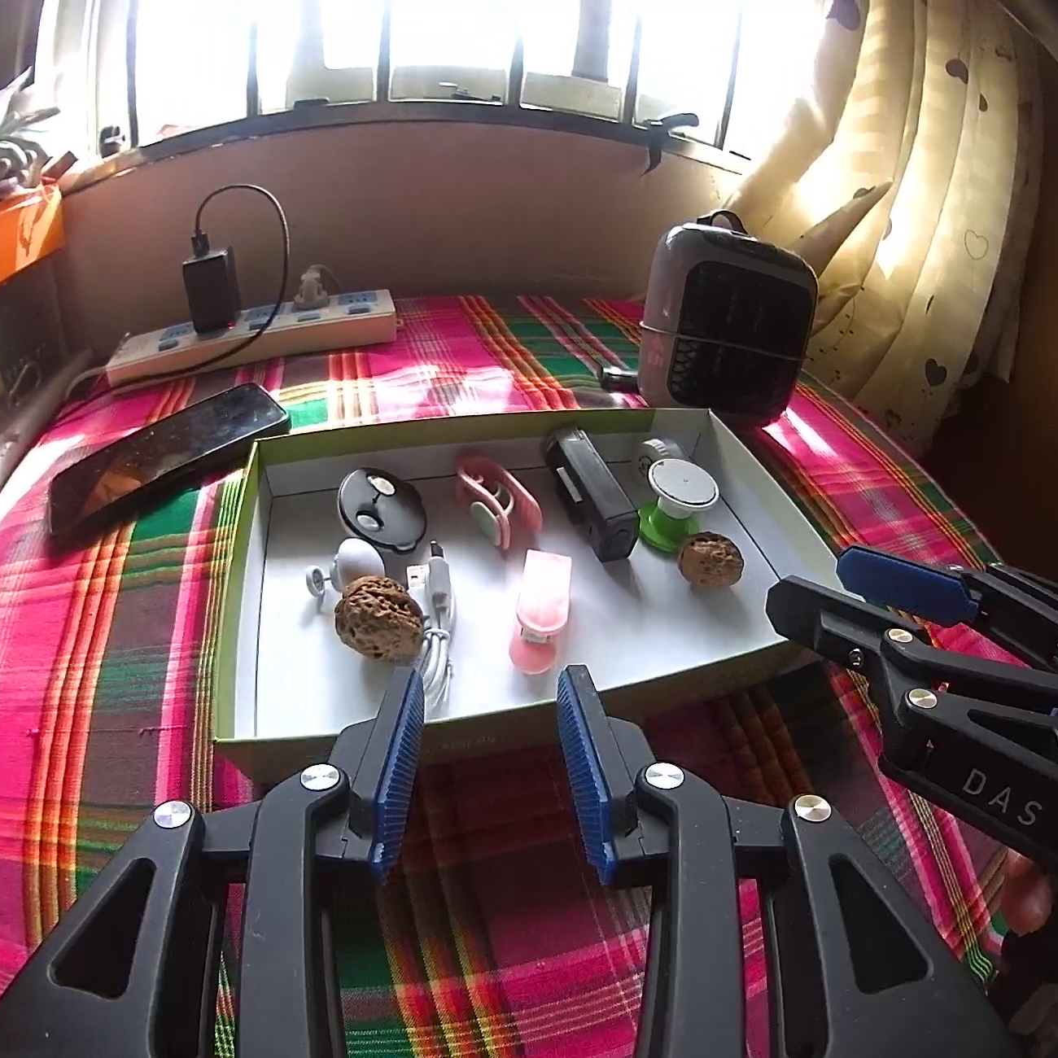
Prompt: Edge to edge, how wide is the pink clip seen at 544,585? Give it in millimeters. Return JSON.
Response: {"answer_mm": 17}

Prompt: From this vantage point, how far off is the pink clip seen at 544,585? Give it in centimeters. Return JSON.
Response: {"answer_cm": 18.0}

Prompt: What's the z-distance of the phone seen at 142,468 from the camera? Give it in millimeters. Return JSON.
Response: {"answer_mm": 233}

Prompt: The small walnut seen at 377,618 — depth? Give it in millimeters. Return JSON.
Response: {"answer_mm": 156}

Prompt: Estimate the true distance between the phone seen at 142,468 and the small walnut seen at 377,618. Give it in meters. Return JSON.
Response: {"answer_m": 0.192}

